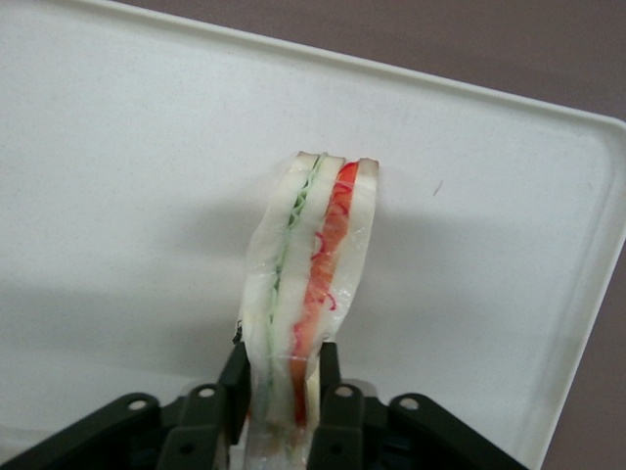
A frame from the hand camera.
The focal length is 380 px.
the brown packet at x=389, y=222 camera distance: Brown packet not visible.
